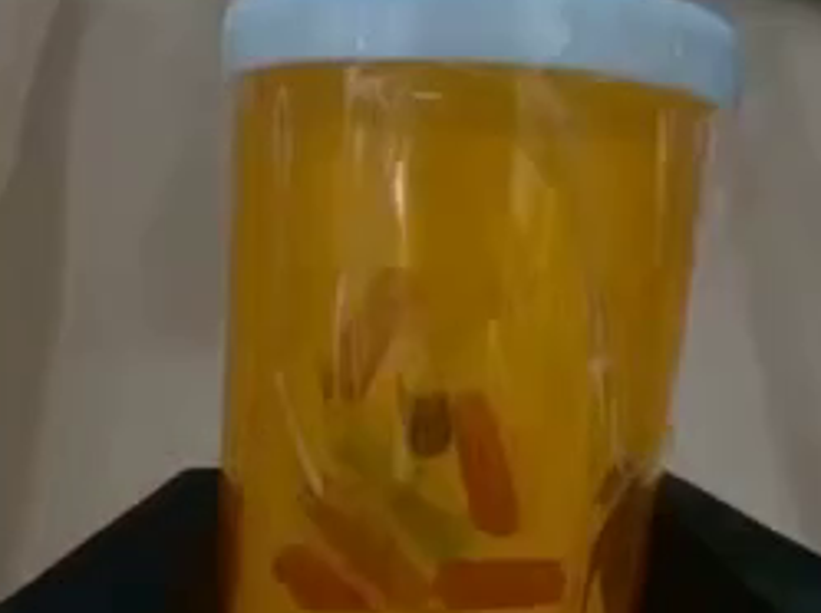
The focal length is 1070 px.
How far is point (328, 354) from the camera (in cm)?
8.6
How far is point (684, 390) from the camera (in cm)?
37.5
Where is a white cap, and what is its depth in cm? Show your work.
Location: (364, 14)
Opposite edges: (233, 9), (736, 46)
Size in pixels = sqrt((736 - 233)^2 + (46 - 9)^2) = 504 px
True size ≈ 4.2 cm
Distance = focal length * true size / size in pixels = 1070 * 4.2 / 504 = 8.9 cm
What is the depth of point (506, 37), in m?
0.079
